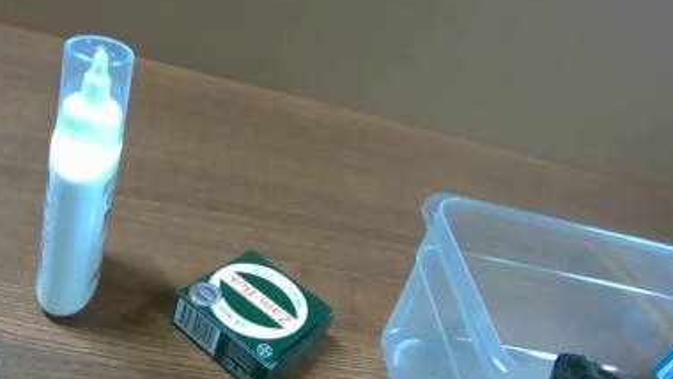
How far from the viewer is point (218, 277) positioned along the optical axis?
0.31m

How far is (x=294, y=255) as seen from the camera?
0.39m

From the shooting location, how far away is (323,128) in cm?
57.4

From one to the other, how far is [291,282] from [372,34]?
0.34 metres

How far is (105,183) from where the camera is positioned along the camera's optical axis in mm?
247

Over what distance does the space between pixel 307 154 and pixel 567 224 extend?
0.24m

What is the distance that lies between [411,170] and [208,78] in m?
0.23

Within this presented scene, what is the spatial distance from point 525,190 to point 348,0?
10.28 inches

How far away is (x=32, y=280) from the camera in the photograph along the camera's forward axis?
0.970 feet

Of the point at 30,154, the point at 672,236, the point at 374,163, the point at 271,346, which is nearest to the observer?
the point at 271,346

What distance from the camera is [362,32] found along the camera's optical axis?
1.938ft

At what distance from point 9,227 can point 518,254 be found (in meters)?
0.30

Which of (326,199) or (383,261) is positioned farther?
(326,199)

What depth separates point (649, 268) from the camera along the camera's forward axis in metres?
0.36

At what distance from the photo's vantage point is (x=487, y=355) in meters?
0.23

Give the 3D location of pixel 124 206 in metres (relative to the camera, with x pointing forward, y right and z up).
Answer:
(0.373, -0.142, -0.011)

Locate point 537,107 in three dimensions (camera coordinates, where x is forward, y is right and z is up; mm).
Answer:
(666, 222, 92)

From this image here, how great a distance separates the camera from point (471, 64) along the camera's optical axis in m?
0.63

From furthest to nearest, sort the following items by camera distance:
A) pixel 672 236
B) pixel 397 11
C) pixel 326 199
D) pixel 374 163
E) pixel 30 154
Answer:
pixel 672 236 > pixel 397 11 > pixel 374 163 > pixel 326 199 > pixel 30 154

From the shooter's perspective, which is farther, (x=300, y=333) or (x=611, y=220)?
(x=611, y=220)

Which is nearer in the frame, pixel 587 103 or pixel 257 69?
pixel 257 69

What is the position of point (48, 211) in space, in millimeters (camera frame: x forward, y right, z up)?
(248, -131, -10)

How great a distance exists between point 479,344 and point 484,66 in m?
0.45
